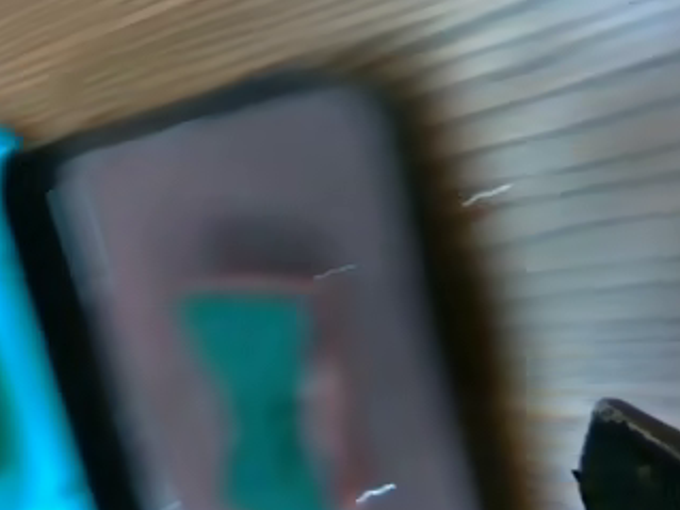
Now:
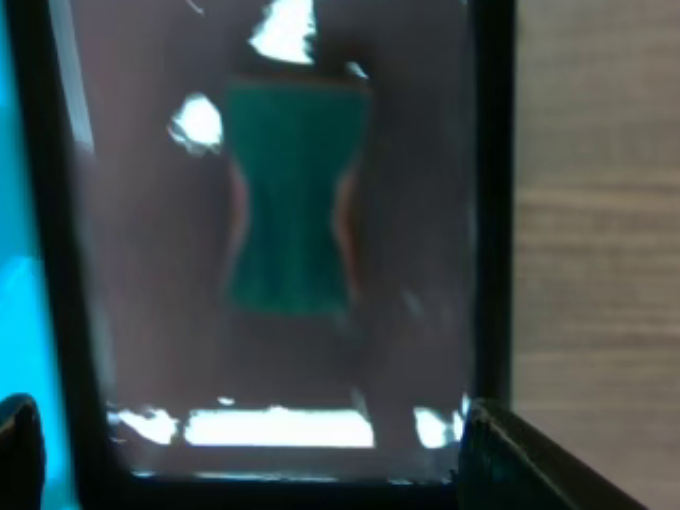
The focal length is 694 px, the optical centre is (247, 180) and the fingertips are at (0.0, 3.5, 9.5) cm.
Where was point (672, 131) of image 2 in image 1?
out of view
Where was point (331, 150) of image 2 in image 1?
[281, 354]
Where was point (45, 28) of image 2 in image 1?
[55, 239]
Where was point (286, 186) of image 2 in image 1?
[252, 394]
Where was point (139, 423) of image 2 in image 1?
out of view
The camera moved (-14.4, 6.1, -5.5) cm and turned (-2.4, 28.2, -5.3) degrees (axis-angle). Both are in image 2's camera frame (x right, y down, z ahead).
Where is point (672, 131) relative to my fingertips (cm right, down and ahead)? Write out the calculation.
In image 1: out of view, so can't triangulate
Estimated depth: about 27.6 cm
Right of the camera: about 17.1 cm
Down from the camera: about -2.0 cm
Offset = (right, down, depth) - fingertips = (17.1, -2.0, 27.6) - (0.0, 3.5, 9.5) = (17.1, -5.5, 18.1) cm
Between the fingers? no
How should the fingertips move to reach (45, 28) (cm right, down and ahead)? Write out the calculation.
In image 1: (55, 239)
Lens distortion: small
Without the rotation = (55, 239) rotated by (2.4, -28.2, 5.3) degrees = (-419, 180)
Shift in x = -419 - 45 = -464 px
Pixels from centre = -419 - 247 = -666 px
Depth = (focal length * move right - pixels from centre * move ahead) / shift = (694 * (-14.4) - (-666) * (-5.5)) / (-464) = (-9993.6 - 3663) / (-464) = -13656.6 / (-464) = 29.4 cm
Right of the camera = (x - centre x) * depth / focal length = (45 - 247) * 29.4 / 694 = -8.6 cm
Down from the camera = (y - centre y) * depth / focal length = (28 - 180) * 29.4 / 694 = -6.4 cm
Offset = (right, down, depth) - fingertips = (-8.6, -6.4, 29.4) - (0.0, 3.5, 9.5) = (-8.6, -9.9, 19.9) cm
Between the fingers? no
